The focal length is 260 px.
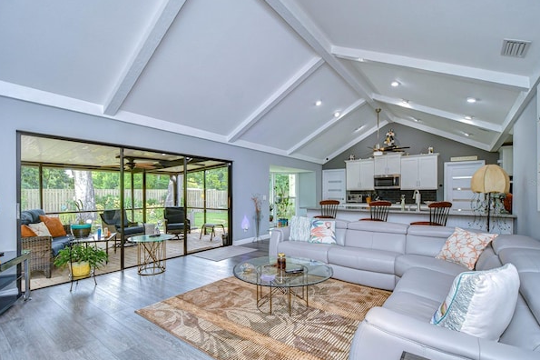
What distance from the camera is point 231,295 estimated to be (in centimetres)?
321

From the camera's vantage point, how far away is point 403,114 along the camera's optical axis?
7277 millimetres

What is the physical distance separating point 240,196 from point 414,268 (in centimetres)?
429

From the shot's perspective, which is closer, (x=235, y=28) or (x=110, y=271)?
(x=235, y=28)

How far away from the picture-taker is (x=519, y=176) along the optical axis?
372 centimetres

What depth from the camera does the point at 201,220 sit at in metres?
6.57

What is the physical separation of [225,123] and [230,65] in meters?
1.60

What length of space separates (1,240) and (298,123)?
567 centimetres

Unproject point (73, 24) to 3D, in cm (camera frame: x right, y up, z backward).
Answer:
(-212, 168, -286)

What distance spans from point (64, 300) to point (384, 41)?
16.7ft

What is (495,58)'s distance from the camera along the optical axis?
2.81 meters

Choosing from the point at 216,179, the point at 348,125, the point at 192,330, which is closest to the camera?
the point at 192,330

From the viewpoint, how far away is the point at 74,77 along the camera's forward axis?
345 centimetres

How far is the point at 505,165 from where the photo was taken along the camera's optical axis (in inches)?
240

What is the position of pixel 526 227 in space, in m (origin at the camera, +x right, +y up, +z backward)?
(3.32, -0.62, -3.36)

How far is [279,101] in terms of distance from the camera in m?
5.35

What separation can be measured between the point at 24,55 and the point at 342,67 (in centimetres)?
449

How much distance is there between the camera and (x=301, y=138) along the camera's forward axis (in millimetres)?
7531

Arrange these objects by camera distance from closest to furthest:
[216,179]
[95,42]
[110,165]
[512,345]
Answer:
[512,345] → [95,42] → [110,165] → [216,179]

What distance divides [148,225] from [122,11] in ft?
13.9

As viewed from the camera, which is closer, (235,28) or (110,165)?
(235,28)

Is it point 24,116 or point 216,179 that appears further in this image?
point 216,179

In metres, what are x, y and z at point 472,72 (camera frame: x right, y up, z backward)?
(2.48, 1.31, -3.21)
